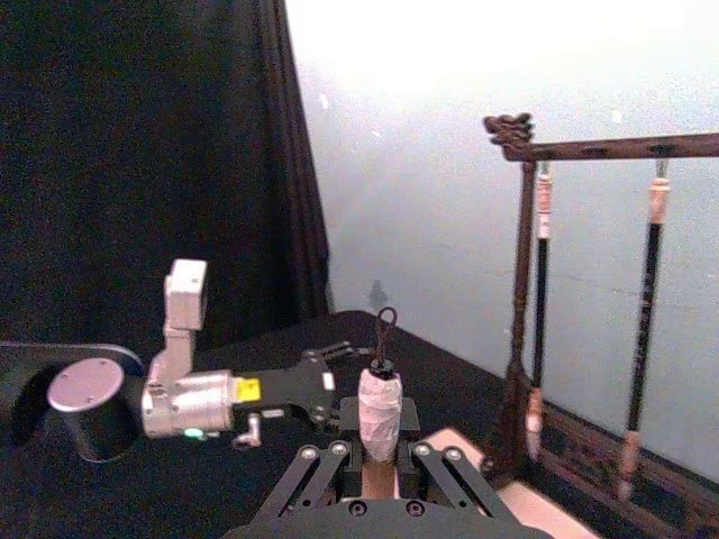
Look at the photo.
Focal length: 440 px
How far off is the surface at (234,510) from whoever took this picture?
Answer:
0.465 m.
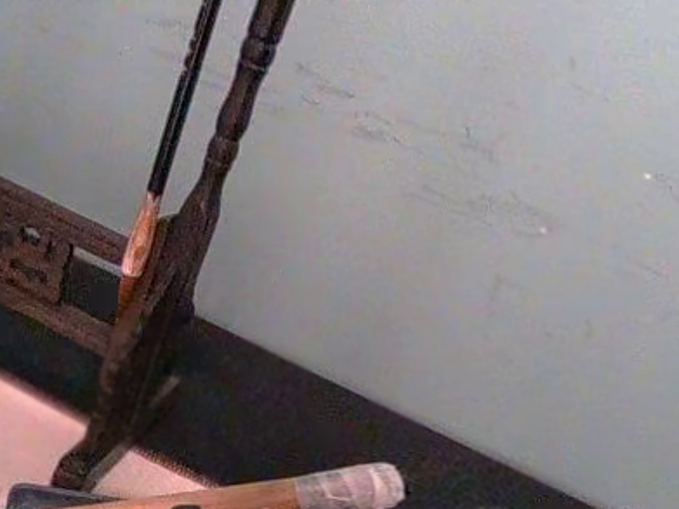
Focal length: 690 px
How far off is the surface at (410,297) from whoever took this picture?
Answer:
0.457 m.
